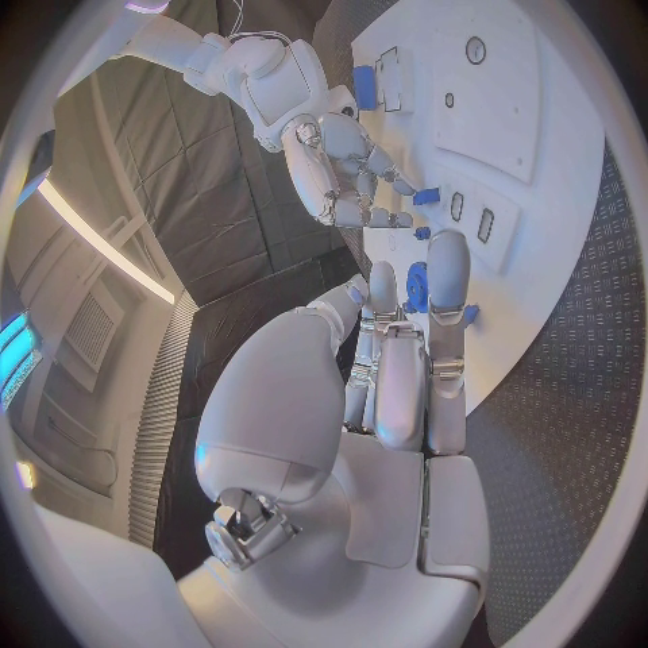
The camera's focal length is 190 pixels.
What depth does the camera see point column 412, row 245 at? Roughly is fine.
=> I'd estimate 10 inches.
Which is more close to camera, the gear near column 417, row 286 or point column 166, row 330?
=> Looks like the gear near column 417, row 286.
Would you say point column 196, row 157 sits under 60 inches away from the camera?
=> Yes.
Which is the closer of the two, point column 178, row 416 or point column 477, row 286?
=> Point column 477, row 286, I think.
